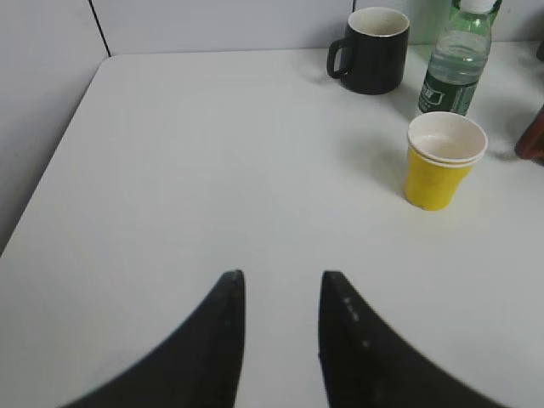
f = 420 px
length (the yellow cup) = 9.8 centimeters
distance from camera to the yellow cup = 38.3 centimeters
